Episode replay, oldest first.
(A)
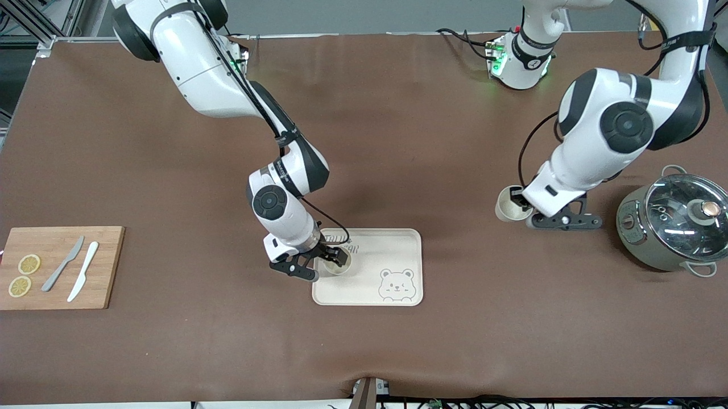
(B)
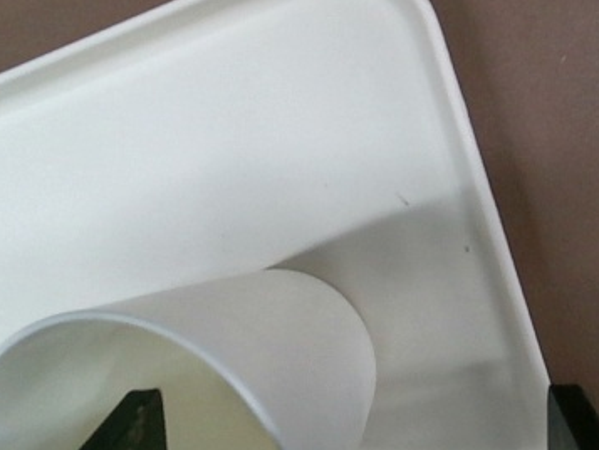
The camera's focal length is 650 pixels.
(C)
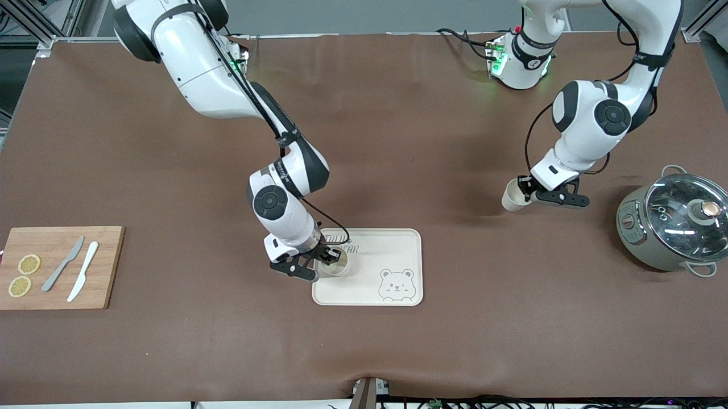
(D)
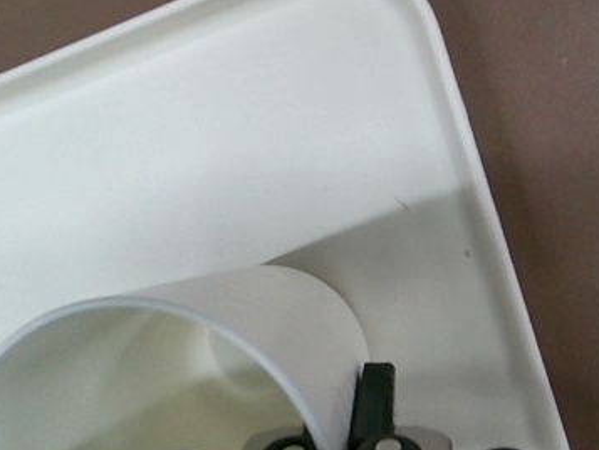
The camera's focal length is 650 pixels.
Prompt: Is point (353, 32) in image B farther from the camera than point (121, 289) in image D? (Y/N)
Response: N

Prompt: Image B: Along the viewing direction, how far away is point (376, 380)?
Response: About 19.8cm

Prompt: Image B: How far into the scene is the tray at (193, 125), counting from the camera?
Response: About 20.8cm

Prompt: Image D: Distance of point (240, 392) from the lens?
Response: About 21.0cm

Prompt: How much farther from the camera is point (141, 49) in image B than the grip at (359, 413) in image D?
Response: 7.1cm

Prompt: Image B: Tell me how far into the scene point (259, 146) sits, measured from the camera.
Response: About 20.1cm

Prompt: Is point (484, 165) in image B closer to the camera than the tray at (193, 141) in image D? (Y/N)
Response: Y

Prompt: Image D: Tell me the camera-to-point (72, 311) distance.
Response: About 13.4cm

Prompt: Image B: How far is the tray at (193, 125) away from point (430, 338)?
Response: About 9.7cm

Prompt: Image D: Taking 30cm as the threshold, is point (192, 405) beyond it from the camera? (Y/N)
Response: N

